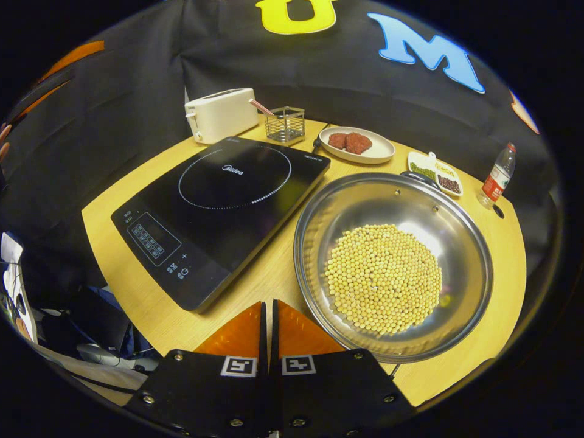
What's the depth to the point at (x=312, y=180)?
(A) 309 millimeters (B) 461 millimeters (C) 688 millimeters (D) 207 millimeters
(A) 309 millimeters
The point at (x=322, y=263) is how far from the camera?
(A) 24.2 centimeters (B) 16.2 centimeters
(A) 24.2 centimeters
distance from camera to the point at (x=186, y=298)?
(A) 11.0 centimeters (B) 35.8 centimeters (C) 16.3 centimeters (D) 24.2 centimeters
(C) 16.3 centimeters
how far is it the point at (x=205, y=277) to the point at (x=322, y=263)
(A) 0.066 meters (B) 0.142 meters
(B) 0.142 meters
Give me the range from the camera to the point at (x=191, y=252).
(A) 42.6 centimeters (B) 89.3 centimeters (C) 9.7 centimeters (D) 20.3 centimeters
(D) 20.3 centimeters
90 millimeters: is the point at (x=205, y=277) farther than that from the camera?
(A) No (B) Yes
(B) Yes
